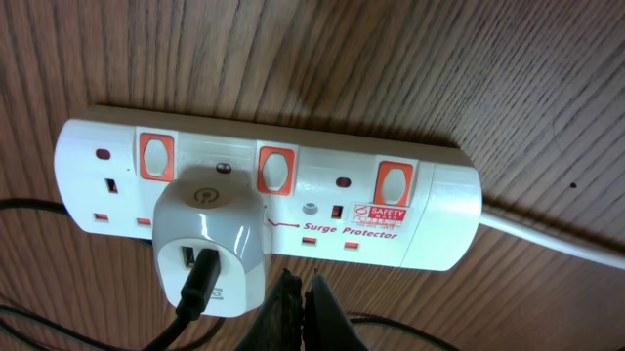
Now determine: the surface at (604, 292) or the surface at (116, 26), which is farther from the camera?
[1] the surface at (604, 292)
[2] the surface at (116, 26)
1
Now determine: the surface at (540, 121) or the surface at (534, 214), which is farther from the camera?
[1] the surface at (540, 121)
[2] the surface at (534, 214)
2
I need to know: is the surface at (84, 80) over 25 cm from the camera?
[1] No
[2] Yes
1
